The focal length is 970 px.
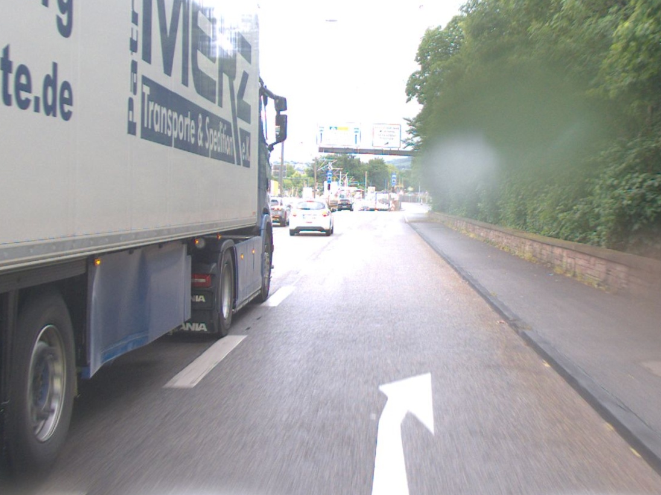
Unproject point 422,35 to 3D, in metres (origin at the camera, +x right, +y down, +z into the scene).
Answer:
(5.87, -12.93, 61.62)

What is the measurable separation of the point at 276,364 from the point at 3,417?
4.60 m

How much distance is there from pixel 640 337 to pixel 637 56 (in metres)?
7.07

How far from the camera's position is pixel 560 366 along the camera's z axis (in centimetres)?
892

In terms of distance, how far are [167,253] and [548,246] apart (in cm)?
1514

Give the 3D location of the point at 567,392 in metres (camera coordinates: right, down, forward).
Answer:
(1.90, 1.11, 7.75)

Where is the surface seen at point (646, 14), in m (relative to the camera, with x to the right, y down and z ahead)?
(4.73, -3.32, 14.13)

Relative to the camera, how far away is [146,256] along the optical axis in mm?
7156

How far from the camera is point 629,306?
42.7 feet

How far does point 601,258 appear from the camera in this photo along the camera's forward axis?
16.4 m

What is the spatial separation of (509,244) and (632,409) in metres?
21.6

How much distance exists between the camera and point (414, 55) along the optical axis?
62.6 m

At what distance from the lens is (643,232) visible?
1746 cm

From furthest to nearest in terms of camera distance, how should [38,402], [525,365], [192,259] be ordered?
[192,259], [525,365], [38,402]

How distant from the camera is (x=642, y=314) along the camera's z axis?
1201 cm

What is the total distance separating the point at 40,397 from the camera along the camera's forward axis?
5136mm

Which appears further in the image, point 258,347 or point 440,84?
point 440,84

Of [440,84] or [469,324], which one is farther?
[440,84]

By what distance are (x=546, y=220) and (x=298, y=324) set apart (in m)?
14.1

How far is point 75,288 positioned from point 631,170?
45.9 feet

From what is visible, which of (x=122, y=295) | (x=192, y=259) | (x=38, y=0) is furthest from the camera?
(x=192, y=259)

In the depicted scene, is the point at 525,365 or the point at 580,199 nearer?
the point at 525,365

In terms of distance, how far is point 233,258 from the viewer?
11.0 m
